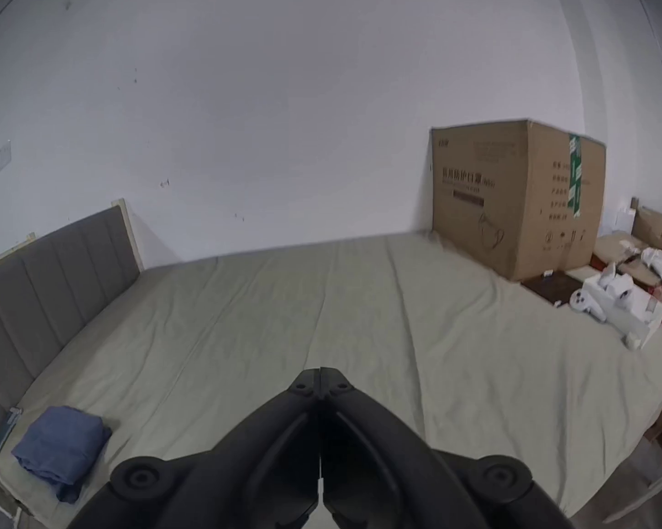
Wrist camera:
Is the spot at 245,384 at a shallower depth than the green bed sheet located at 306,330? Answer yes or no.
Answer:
yes
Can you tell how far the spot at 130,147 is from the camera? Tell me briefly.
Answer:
The spot at 130,147 lies at roughly 89.0 centimetres from the camera.
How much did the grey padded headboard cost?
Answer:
I can't tell its price from a photo.
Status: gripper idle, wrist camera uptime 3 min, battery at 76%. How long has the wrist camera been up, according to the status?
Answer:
3 min
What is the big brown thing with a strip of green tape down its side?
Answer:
A cardboard box
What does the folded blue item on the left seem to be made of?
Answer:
Fabric
